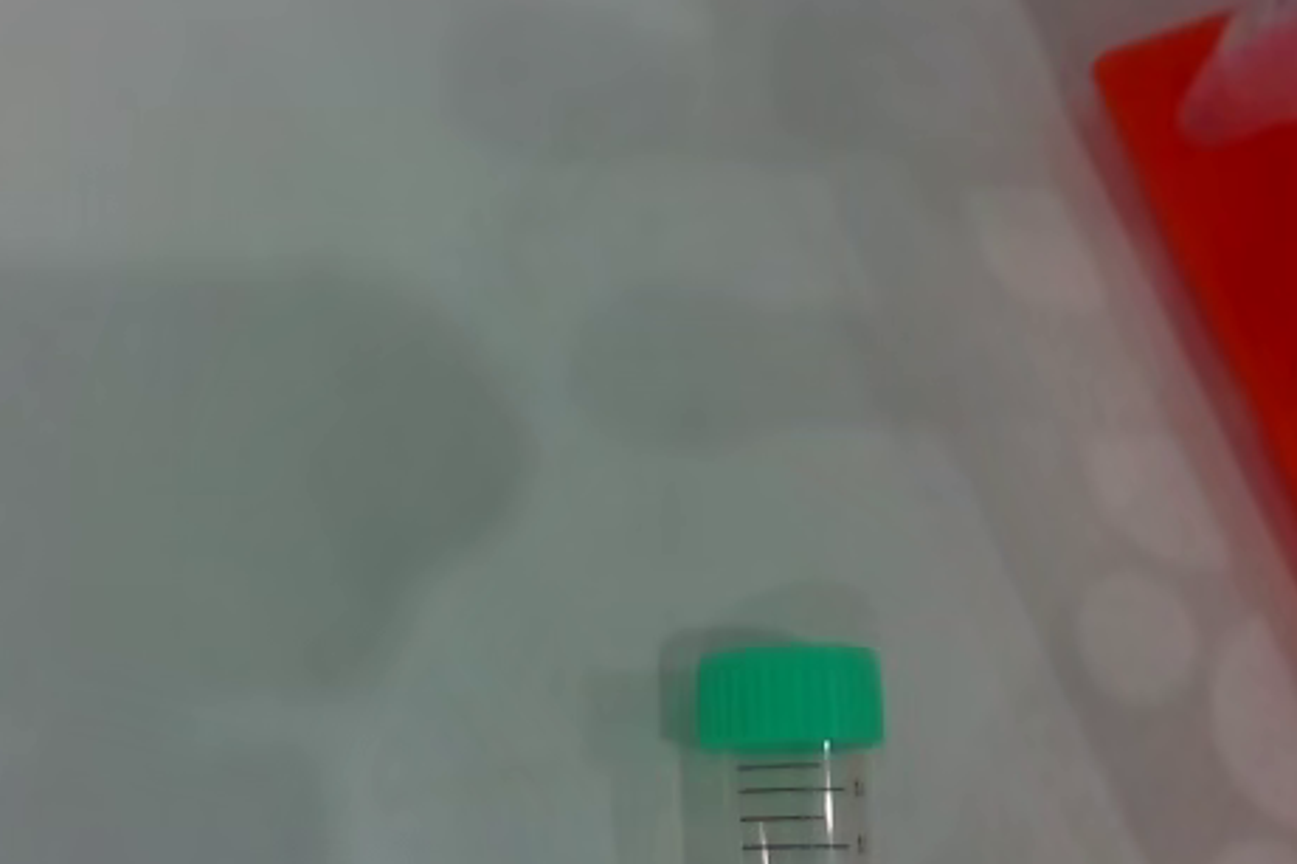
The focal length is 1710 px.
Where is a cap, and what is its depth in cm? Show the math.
Location: (772, 699)
Edges: (699, 699), (882, 699)
Size in the image = 882 − 699 = 183 px
Real size ≈ 2.1 cm
Depth = focal length × real size ÷ size in the image = 1710 × 2.1 ÷ 183 = 19.6 cm
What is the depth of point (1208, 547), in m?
0.224
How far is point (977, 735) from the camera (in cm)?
21.3
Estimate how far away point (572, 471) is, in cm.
21.0
